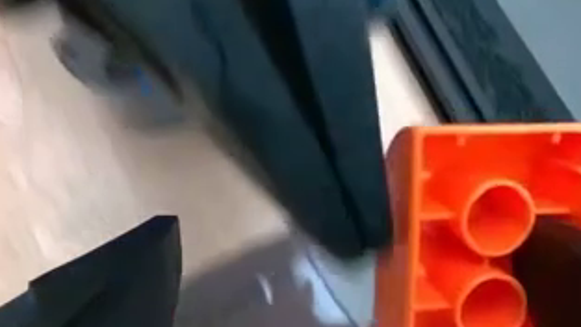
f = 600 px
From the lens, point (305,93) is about 97 millimetres away.
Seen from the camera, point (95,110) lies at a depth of 300 millimetres.
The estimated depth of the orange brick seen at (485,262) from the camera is 107 millimetres.
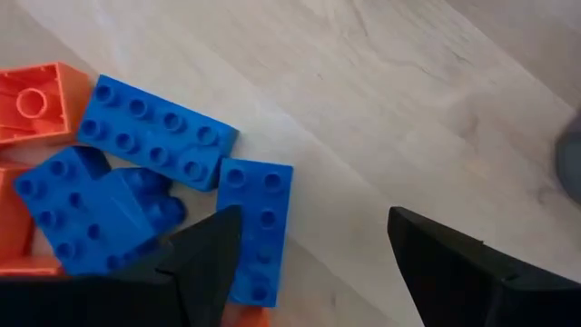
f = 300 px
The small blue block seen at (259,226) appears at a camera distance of 128 millimetres.
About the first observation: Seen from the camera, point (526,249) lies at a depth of 101 millimetres.
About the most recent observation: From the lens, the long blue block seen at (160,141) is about 133 millimetres away.
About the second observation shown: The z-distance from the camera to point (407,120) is 150 millimetres.
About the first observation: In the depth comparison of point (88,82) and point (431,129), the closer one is point (431,129).
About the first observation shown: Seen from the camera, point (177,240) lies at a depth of 108 millimetres.
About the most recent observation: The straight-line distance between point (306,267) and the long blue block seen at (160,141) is 94 millimetres.
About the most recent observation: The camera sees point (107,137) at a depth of 132 millimetres.
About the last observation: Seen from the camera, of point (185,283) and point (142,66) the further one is point (142,66).
